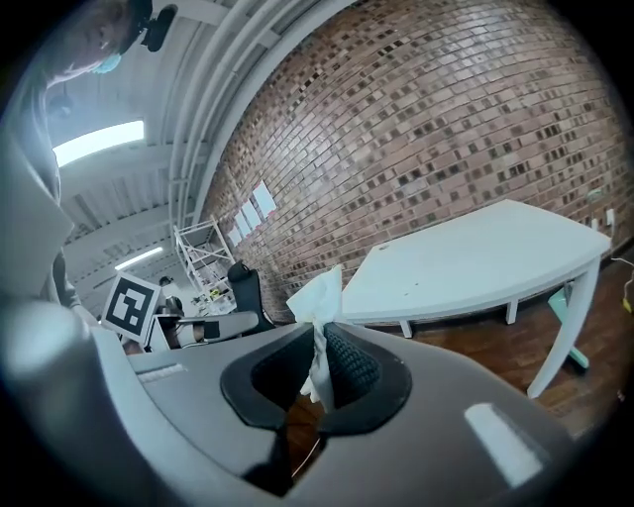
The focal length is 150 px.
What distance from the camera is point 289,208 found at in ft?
3.832

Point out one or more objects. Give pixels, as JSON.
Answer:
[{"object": "white table", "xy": [475, 262]}, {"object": "tissue", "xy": [319, 308]}]

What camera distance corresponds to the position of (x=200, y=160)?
5.166 feet

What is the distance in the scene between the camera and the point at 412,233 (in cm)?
74.9

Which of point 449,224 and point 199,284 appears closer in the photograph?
point 449,224

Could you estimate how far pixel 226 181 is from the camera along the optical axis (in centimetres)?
155.0

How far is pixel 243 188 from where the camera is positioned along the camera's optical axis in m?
1.410

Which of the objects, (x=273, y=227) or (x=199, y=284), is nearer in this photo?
(x=273, y=227)

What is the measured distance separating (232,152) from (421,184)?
1775mm

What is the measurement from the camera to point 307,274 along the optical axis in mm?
1342

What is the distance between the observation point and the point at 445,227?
575mm

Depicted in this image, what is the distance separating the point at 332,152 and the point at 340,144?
7.3cm

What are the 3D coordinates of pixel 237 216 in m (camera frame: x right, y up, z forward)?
(-0.990, 0.419, 1.657)

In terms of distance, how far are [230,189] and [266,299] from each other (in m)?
1.537

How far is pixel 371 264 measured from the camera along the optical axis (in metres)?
0.645

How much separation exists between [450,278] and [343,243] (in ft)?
2.486

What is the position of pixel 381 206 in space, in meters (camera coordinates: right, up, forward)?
(0.364, 0.254, 0.796)
